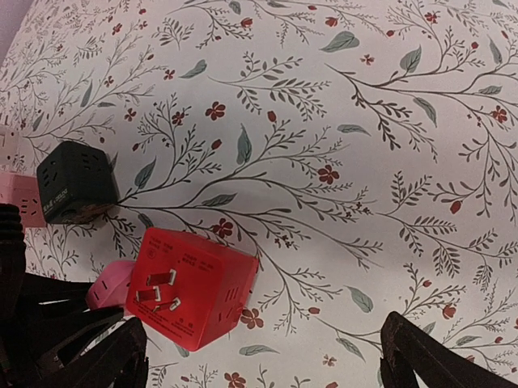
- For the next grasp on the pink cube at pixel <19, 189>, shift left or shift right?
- Should be left.
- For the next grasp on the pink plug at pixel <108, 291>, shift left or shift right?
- Should be left.
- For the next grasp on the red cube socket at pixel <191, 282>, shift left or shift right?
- Should be left.
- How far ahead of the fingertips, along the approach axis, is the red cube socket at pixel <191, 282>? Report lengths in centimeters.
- Looks like 4.7 centimeters.
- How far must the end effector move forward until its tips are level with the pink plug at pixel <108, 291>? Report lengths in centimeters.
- Around 5.0 centimeters to go.
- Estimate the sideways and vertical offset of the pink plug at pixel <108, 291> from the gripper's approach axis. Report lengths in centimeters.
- It's 9.9 centimeters to the left and 3.6 centimeters down in the gripper's frame.
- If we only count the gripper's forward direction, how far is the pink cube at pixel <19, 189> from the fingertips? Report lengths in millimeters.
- Close to 139 millimeters.
